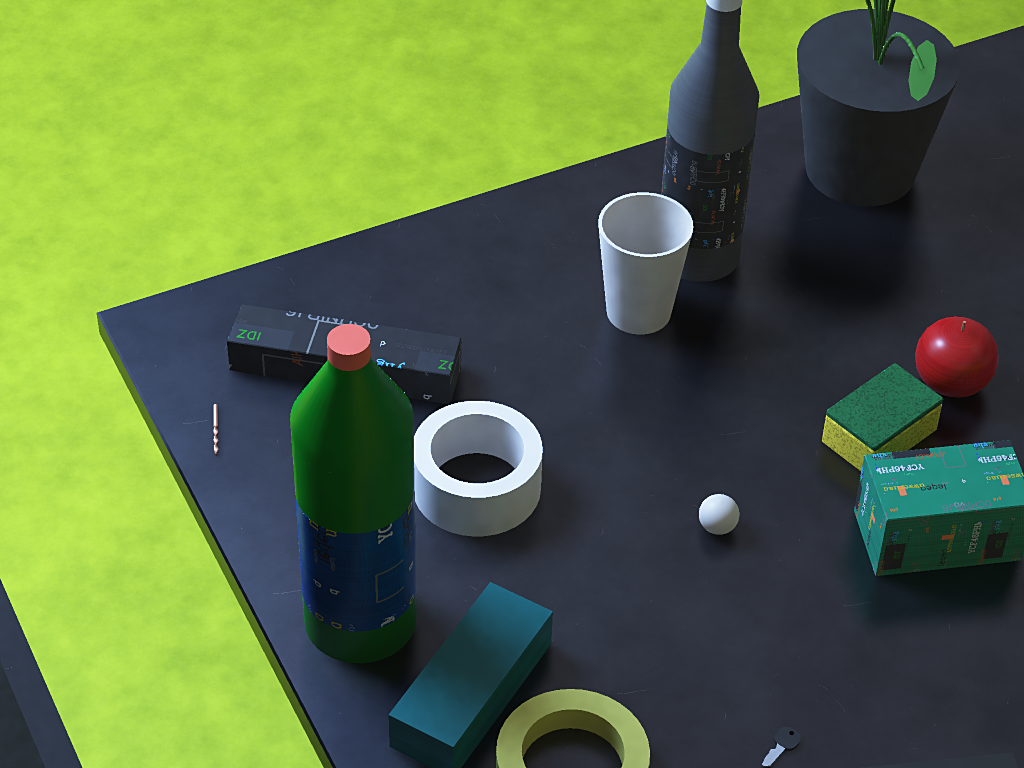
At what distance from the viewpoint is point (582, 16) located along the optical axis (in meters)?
3.93

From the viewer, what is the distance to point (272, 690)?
299.1 centimetres

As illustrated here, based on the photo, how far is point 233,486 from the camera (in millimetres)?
1989

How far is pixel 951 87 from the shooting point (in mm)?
2155

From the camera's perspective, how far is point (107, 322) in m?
2.12

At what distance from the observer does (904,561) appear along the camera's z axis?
192.7cm

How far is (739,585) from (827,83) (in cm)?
49.5

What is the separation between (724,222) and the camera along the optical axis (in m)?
2.12

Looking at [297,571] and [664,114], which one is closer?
[297,571]

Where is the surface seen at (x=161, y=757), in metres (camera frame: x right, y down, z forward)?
(-0.423, 0.451, 2.919)

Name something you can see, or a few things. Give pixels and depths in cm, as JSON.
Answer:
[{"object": "block", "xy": [470, 679], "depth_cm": 180.8}, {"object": "sponge", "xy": [882, 416], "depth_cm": 200.3}]

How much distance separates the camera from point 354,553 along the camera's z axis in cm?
177.1

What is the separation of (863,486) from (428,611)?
364 mm

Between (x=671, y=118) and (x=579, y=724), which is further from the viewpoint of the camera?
(x=671, y=118)

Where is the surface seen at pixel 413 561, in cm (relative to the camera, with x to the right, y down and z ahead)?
(-7.5, 13.4, 183.0)

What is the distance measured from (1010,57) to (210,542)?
3.169 feet

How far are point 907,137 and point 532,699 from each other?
0.67 m

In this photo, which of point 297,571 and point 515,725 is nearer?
point 515,725
